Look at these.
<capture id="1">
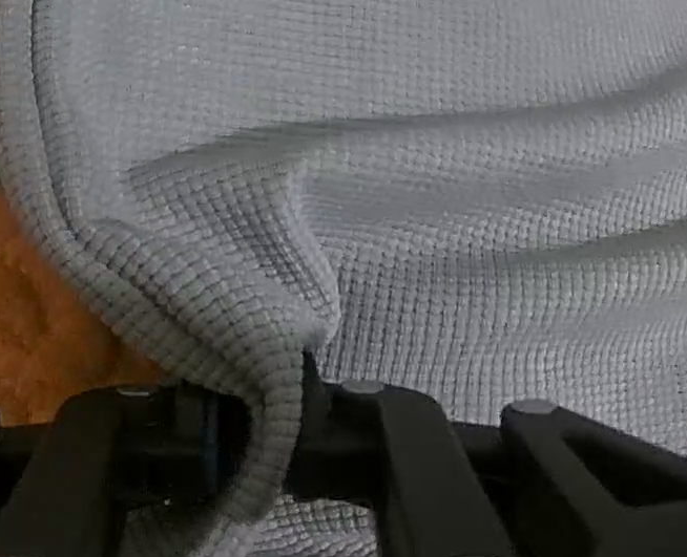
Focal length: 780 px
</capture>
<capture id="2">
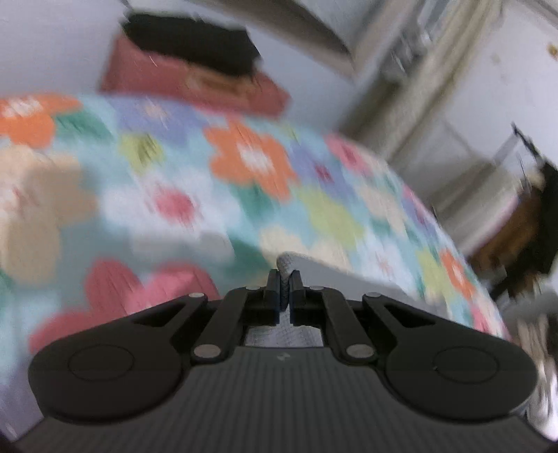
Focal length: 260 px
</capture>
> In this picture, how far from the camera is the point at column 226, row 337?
Approximately 68 mm.
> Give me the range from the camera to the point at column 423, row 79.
Approximately 939 mm.
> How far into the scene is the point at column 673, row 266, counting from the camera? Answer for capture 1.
Approximately 180 mm.
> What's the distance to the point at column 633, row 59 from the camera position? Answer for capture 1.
Approximately 196 mm.
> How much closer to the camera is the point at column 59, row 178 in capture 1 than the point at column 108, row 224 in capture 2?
65 mm.
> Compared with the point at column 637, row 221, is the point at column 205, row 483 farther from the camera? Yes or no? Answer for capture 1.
No.
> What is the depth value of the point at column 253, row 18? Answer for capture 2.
Approximately 578 mm.
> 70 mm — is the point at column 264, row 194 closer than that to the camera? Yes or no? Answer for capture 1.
No.
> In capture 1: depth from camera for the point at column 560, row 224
Approximately 172 mm.
